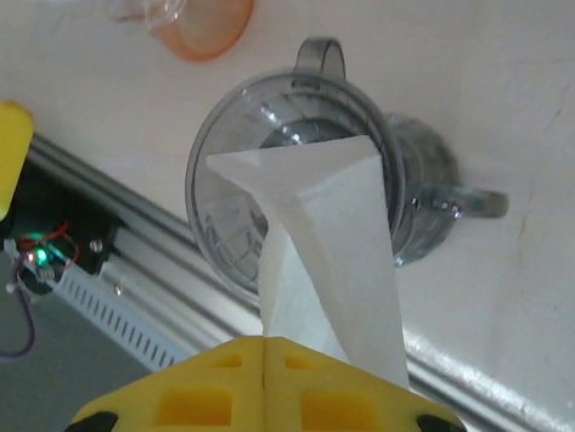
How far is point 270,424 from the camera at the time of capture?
0.204 feet

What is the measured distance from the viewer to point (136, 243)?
0.478 m

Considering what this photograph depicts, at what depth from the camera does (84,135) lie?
50.7 centimetres

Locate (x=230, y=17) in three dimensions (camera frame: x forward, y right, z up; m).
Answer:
(0.413, -0.051, 0.176)

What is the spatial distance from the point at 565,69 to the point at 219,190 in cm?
24.1

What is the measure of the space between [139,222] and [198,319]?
116mm

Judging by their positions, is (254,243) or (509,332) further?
(509,332)

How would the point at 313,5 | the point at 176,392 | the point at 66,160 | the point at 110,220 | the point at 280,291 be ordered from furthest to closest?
the point at 66,160, the point at 110,220, the point at 313,5, the point at 280,291, the point at 176,392

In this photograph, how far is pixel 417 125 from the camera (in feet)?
1.104

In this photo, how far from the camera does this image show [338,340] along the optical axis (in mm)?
138

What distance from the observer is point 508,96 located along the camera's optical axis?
327 mm

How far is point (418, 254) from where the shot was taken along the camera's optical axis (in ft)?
1.087

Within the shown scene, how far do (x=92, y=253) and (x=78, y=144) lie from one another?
0.406 ft

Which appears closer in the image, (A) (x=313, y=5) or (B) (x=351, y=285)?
(B) (x=351, y=285)

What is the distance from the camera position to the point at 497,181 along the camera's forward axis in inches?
13.07

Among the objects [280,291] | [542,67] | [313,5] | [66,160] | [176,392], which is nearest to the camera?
[176,392]

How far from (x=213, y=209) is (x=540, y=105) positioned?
0.230 meters

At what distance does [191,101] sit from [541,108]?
0.288m

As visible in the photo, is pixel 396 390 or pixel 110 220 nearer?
pixel 396 390

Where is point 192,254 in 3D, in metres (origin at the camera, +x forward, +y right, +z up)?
(0.448, -0.089, -0.036)

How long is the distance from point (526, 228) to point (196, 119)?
287mm

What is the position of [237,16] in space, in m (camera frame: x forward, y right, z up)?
(0.410, -0.044, 0.176)

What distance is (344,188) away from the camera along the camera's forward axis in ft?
0.465
